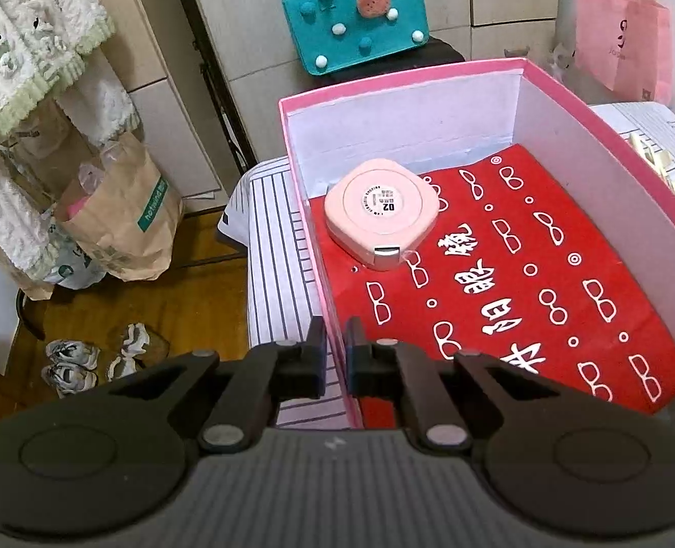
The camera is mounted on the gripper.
### Give the depth of pixel (x=352, y=343) relative to the camera.
4.6 in

### Is pixel (x=518, y=209) or is pixel (x=171, y=432) the farther one from the camera?
pixel (x=518, y=209)

### Could you work out the distance between pixel (x=352, y=343) and pixel (x=32, y=259)?
32.7 in

### Say the depth of pixel (x=260, y=281).
12.0 in

### Does pixel (x=254, y=138) fall at a range of less than 16 in from the camera?
no

### How far is it from pixel (x=254, y=138) over to pixel (x=518, y=209)?
36.3 in

### Find out if pixel (x=32, y=259) is farther than 19 in from the camera
yes

### What's the camera's distance to pixel (x=357, y=16)?
25.9 in

